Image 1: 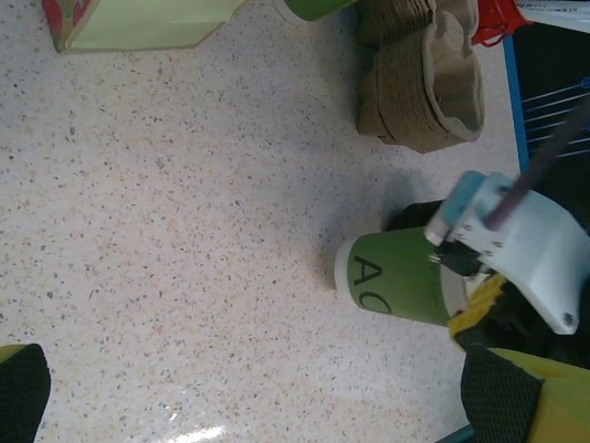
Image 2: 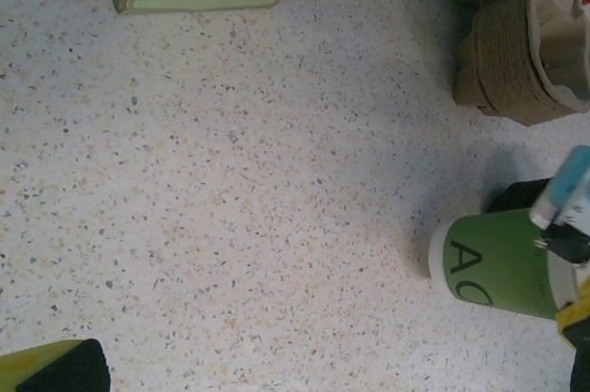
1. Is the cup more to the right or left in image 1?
Right
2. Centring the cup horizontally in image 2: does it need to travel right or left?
Left
